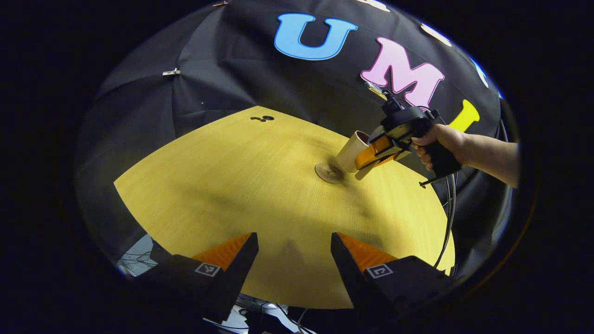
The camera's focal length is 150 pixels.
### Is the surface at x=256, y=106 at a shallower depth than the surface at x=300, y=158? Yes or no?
no

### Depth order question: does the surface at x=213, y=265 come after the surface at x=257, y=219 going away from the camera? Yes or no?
no

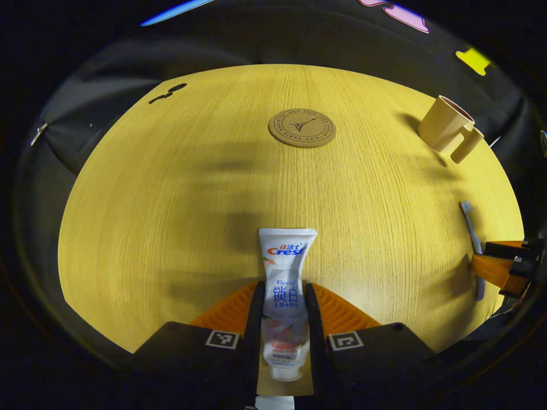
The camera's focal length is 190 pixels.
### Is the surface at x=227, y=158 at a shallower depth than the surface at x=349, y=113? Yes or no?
yes

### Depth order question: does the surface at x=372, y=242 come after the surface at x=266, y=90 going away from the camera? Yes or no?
no

